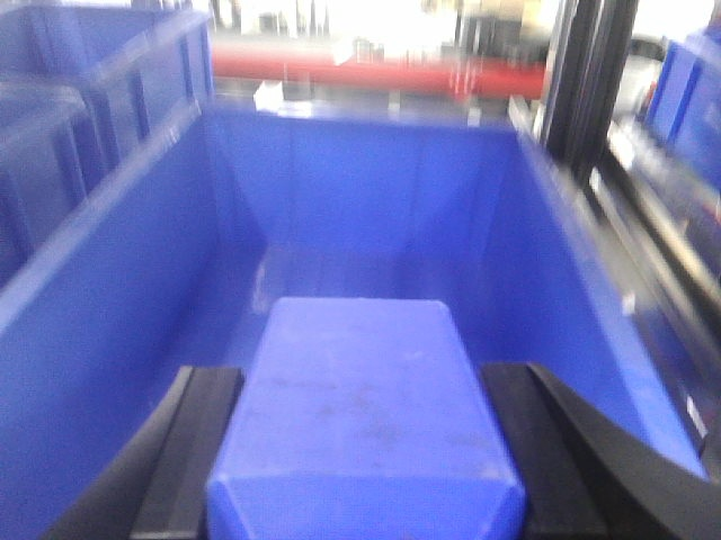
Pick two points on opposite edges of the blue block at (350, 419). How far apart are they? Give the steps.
Physical size ≈ 3.9 cm
Endpoints: (233, 419), (493, 419)
Apparent size = 493 − 233 = 260 px
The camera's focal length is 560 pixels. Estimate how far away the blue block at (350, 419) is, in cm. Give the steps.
Distance = focal length × physical size ÷ apparent size = 560 × 3.9 ÷ 260 = 8.4 cm
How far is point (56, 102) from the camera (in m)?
0.580
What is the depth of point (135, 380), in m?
0.451
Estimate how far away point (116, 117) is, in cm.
68.0
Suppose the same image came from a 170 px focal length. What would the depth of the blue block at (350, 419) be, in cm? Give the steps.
Distance = focal length × physical size ÷ apparent size = 170 × 3.9 ÷ 260 = 2.5 cm
